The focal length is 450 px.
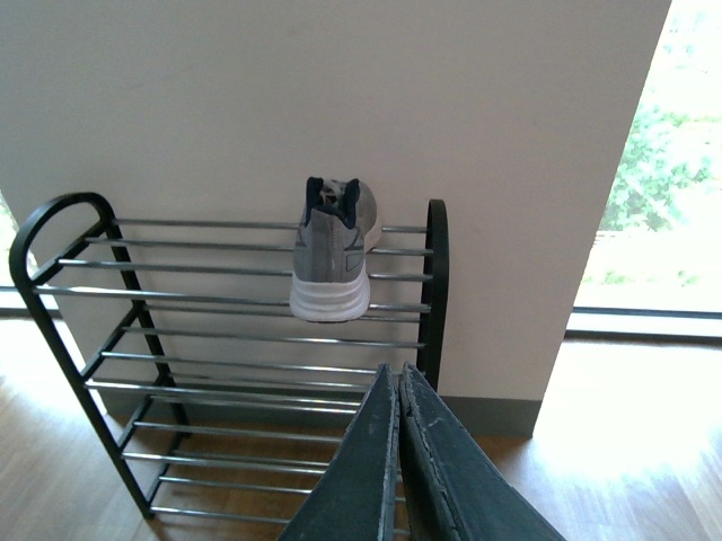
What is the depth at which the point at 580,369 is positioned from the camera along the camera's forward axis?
43.31 inches

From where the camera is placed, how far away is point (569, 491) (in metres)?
0.835

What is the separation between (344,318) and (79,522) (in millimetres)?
731

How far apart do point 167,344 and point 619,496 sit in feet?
2.865

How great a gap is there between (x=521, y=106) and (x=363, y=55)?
19.5 cm

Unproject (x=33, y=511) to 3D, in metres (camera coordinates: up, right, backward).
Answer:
(-0.434, -0.604, -0.819)

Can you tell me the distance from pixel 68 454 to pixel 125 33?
841mm

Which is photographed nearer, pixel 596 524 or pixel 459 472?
pixel 459 472

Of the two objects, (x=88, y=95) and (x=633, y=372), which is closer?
(x=88, y=95)

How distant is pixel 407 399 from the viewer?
0.279 ft

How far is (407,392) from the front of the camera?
8.7 cm

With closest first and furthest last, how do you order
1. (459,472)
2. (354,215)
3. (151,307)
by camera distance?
1. (459,472)
2. (354,215)
3. (151,307)

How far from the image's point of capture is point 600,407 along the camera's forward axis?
100.0 centimetres

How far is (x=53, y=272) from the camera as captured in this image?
0.540 meters

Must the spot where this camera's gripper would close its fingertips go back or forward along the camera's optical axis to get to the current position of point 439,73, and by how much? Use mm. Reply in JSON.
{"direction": "forward", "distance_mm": 411}

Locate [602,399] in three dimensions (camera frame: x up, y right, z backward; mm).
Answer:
(-284, 552, -1019)

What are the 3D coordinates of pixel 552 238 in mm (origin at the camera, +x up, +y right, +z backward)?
(52, 267, -627)

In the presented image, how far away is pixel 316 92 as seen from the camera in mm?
531

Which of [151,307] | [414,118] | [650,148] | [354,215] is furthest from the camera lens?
[650,148]

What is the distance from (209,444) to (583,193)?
2.755ft

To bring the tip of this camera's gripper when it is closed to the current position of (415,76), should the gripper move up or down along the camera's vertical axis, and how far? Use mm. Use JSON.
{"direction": "up", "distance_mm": 252}

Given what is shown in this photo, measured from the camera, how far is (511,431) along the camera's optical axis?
2.986ft

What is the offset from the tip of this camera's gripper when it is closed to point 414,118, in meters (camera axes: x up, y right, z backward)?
(0.213, 0.056, -0.442)

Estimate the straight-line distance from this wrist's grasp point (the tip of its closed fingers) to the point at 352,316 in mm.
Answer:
345

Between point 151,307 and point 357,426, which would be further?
point 151,307

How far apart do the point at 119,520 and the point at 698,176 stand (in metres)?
1.352

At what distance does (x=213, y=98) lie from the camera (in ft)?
1.779
